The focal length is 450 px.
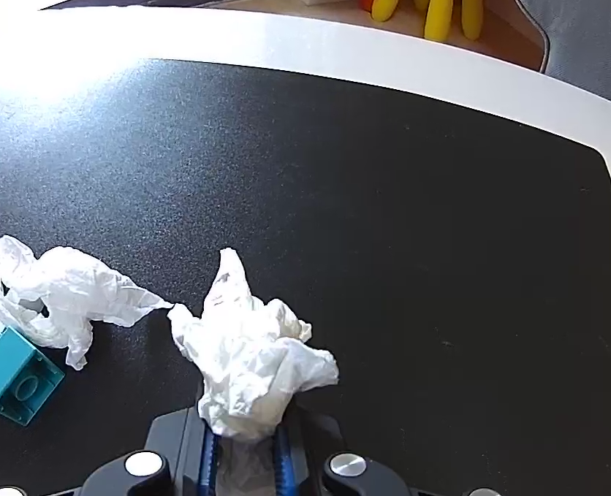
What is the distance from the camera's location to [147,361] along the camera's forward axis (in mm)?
182

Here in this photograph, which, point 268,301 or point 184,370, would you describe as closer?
point 184,370

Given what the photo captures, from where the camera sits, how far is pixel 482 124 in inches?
11.56

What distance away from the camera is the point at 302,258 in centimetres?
21.9

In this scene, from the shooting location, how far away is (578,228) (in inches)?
9.76

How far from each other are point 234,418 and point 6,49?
433mm

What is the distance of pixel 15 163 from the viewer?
0.245 metres

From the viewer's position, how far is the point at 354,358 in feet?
0.628

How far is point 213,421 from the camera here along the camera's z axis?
0.085m

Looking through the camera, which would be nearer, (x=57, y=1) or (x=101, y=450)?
(x=101, y=450)

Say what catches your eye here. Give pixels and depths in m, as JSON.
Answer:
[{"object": "crumpled tissue", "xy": [250, 357], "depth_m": 0.091}]

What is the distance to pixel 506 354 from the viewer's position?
0.197 metres

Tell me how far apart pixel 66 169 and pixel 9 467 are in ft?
0.579

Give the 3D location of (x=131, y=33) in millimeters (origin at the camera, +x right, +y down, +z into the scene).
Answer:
(-145, -190, 340)

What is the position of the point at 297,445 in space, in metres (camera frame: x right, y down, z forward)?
(-0.001, 0.038, 0.082)

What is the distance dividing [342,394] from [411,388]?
0.031 m

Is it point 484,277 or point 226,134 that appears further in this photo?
point 226,134

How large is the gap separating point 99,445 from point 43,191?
0.156m
